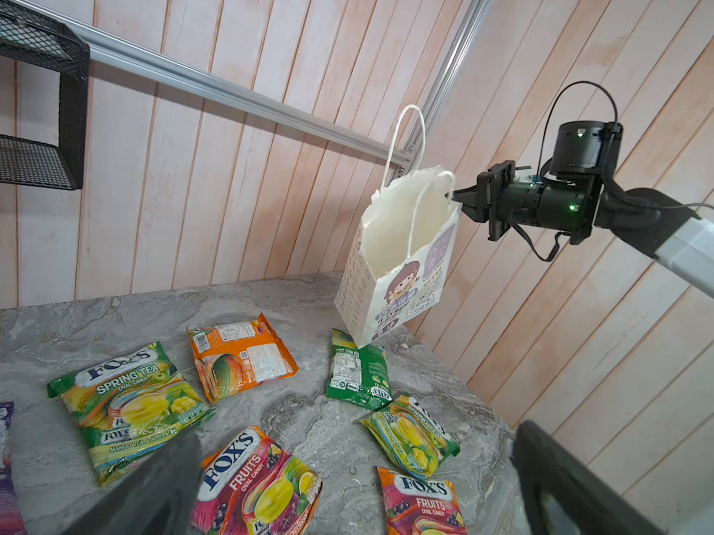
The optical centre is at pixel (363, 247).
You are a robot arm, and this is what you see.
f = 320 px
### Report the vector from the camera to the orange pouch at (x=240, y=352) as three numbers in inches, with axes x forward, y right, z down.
(20.7, -7.6, 5.8)

